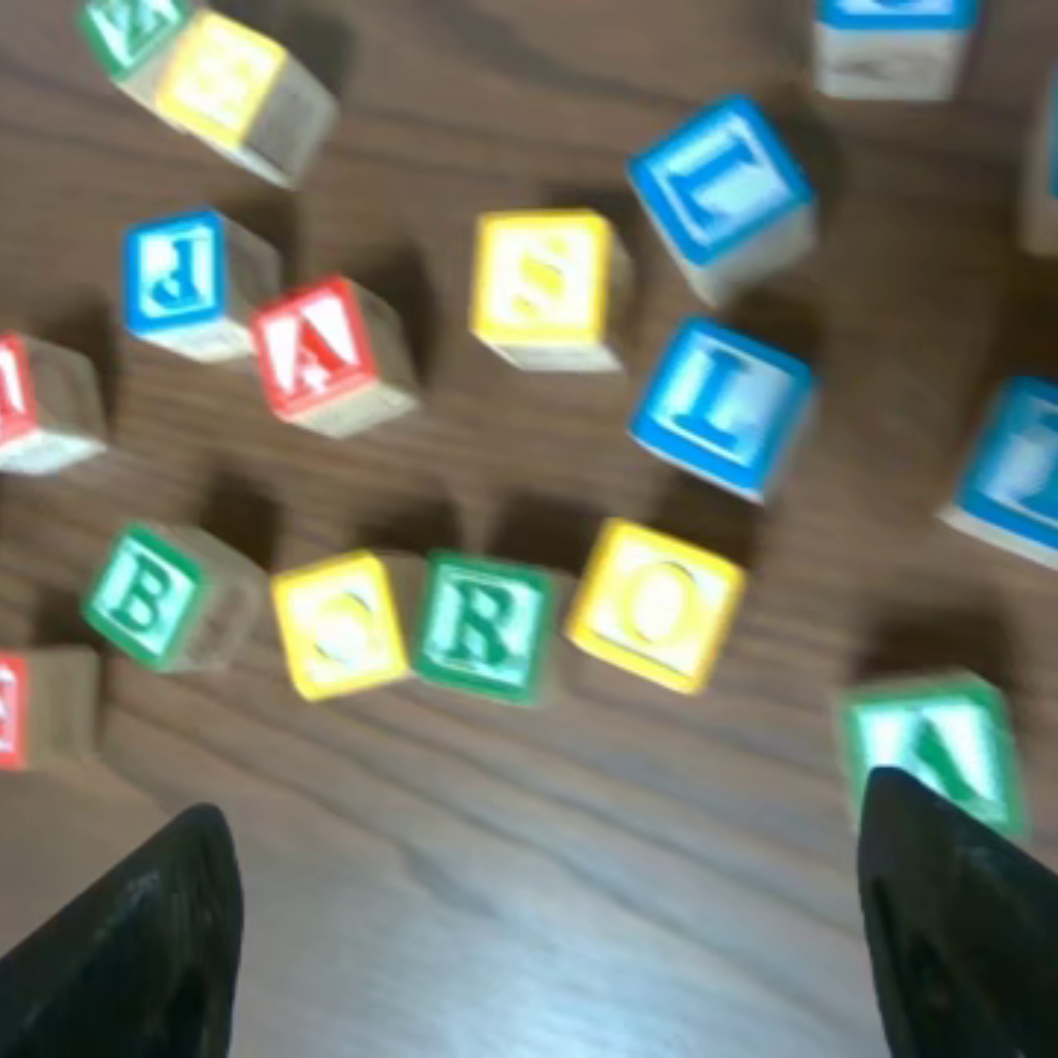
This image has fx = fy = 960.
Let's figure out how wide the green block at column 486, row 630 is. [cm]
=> 3.0 cm
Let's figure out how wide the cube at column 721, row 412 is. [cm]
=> 3.4 cm
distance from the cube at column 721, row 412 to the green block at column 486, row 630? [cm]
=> 7.1 cm
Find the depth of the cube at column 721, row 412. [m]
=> 0.206 m
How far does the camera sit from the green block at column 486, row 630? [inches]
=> 8.6 in
